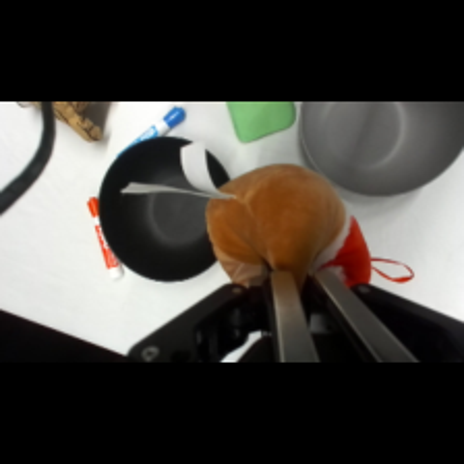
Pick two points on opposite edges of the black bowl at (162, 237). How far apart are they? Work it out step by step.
Real span ≈ 17.3 cm
Edge pixels: (142, 143), (165, 280)
Span in pixels = sqrt((165 - 142)^2 + (280 - 143)^2) = 139 px
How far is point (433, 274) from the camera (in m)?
0.33
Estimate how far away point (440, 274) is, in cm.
33.3
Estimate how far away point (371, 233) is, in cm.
33.8
